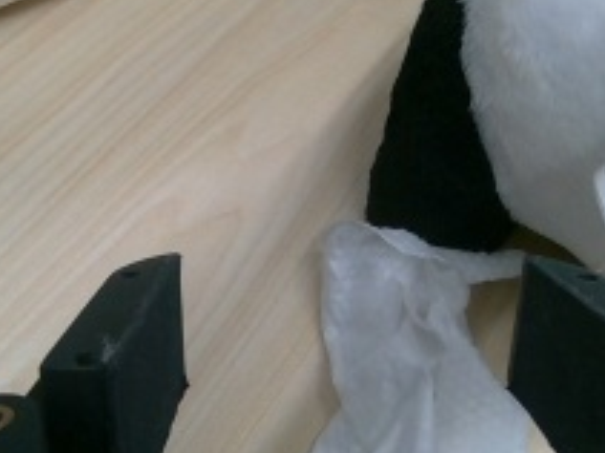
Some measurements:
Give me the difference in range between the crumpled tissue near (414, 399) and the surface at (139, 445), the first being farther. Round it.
9 centimeters
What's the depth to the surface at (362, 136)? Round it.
24 centimeters
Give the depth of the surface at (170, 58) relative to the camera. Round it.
25 centimeters
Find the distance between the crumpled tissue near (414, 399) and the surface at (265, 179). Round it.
10 centimeters
